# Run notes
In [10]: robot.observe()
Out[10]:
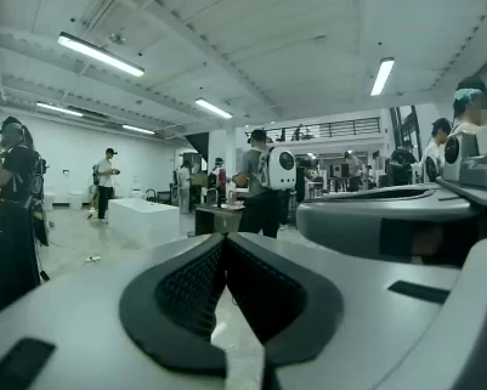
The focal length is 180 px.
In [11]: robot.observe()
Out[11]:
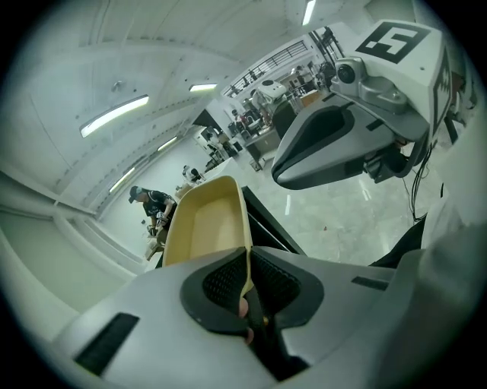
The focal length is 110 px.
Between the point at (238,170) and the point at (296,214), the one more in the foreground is the point at (296,214).
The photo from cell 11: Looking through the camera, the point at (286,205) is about 152 cm away.
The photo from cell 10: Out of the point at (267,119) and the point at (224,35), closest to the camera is the point at (224,35).
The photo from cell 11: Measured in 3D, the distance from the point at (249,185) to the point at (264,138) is 108 cm.
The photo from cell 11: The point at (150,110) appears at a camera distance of 185 cm.
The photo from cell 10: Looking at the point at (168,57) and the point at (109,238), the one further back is the point at (109,238).
